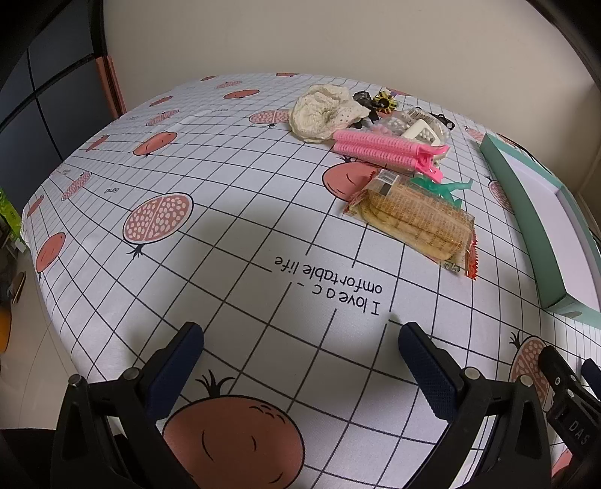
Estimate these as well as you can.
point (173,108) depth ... 34.4 cm
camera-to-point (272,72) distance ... 46.7 cm
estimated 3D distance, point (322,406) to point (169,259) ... 12.7 cm
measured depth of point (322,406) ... 9.0 cm
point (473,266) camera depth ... 12.6 cm
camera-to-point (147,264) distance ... 13.5 cm
